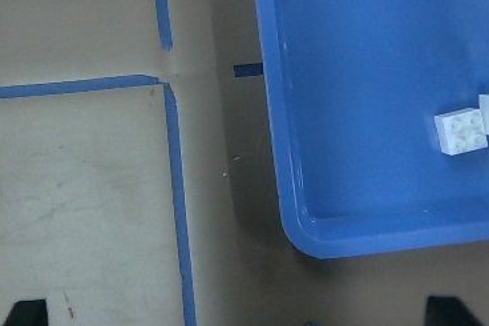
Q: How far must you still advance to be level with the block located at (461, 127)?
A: 0.349 m
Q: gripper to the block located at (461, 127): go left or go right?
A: Right
